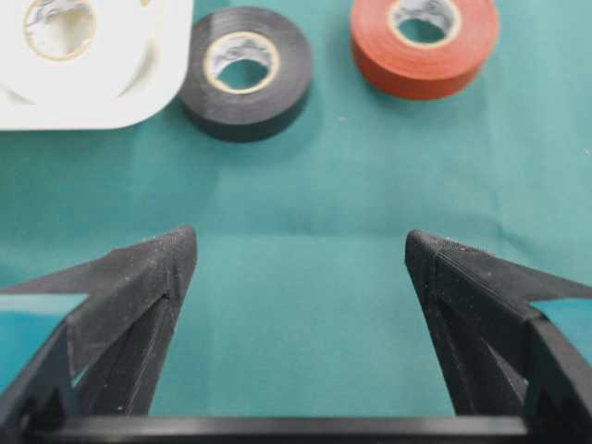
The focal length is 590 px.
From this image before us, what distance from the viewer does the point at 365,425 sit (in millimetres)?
69

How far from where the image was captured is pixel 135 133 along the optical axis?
0.30 metres

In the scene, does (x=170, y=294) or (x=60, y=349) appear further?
(x=170, y=294)

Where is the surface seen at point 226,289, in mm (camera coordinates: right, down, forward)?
(-28, 32, 264)

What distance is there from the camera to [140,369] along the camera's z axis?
0.12 metres

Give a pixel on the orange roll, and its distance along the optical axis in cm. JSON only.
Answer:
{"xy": [424, 43], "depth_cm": 29.3}

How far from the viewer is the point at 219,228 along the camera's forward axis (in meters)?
0.28

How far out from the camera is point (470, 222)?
0.906ft

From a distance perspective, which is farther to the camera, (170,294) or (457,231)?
(457,231)

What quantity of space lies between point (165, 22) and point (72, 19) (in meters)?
0.06

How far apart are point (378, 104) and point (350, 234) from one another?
74mm

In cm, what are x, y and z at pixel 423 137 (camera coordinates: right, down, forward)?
(6.8, -4.0, 29.5)

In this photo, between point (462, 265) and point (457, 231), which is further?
point (457, 231)

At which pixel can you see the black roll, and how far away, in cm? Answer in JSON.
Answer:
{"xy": [244, 71], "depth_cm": 31.0}

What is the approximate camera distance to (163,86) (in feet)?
0.85

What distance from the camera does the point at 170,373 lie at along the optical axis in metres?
0.25

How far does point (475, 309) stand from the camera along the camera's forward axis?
0.11 m

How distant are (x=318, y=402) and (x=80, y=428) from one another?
7.27 inches
